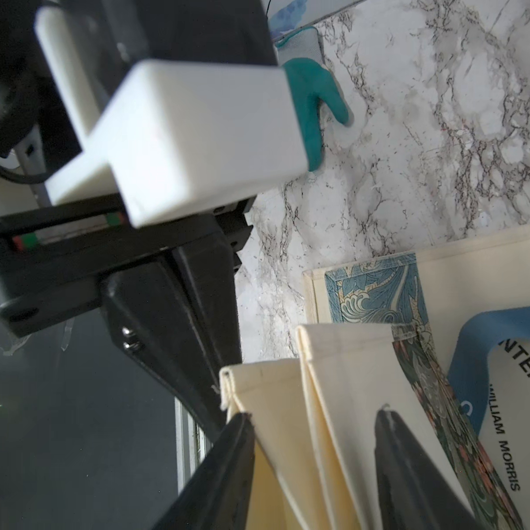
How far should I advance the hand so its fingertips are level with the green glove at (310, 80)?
approximately 41.4 cm
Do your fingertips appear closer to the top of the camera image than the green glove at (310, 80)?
no
